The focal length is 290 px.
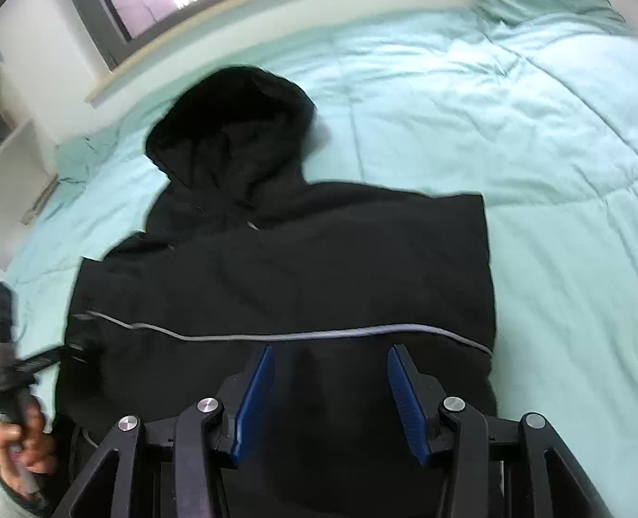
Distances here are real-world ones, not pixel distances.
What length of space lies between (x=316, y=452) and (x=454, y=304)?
0.343 ft

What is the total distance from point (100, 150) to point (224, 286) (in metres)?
0.963

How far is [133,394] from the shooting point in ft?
0.508

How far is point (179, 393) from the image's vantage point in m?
0.149

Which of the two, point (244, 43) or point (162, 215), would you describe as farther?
point (244, 43)

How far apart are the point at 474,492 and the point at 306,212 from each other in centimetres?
24.8

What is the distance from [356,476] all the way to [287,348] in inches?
3.03

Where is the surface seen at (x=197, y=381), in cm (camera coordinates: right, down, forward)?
(-7.4, 7.3, 15.1)

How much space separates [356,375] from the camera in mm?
131

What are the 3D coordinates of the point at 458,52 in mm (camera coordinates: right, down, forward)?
(276, -427, 416)

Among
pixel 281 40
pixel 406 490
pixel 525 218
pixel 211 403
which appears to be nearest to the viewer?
pixel 211 403

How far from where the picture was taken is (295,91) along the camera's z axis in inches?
11.51

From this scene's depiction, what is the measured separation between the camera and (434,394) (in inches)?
2.98

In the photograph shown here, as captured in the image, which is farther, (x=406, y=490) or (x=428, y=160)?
(x=428, y=160)

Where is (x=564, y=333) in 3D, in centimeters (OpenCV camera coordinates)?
(17.7, 5.0, 14.4)

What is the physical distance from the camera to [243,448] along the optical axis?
0.061m

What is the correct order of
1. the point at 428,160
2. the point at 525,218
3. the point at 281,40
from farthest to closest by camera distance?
1. the point at 281,40
2. the point at 428,160
3. the point at 525,218

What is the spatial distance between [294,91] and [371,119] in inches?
4.64

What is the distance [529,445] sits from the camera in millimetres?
46

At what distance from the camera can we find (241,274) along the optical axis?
18.3cm

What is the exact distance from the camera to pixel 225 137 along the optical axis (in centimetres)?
37.6

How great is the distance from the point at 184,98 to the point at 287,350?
0.356 meters

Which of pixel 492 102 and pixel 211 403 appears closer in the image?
pixel 211 403
